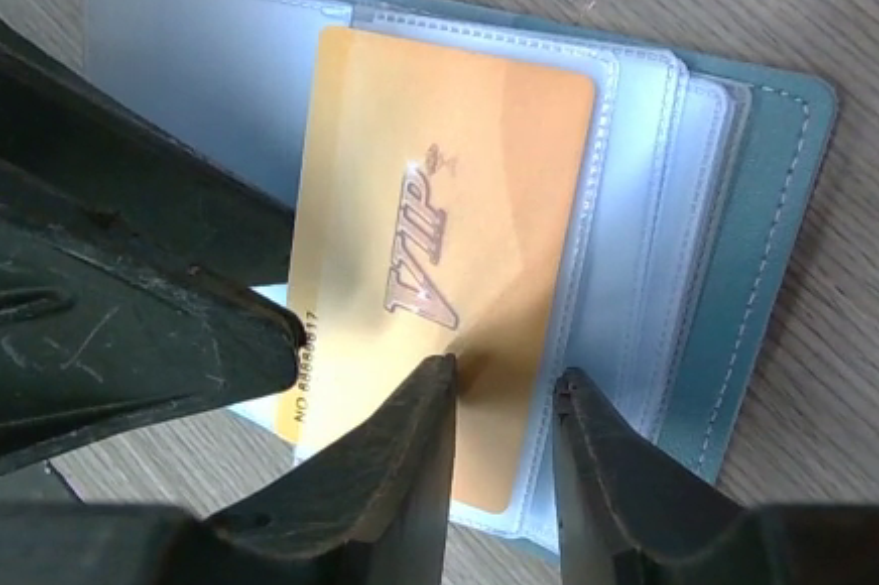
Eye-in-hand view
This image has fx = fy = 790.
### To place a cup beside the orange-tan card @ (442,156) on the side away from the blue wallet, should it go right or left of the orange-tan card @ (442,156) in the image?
left

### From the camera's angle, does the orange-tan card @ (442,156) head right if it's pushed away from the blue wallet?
no

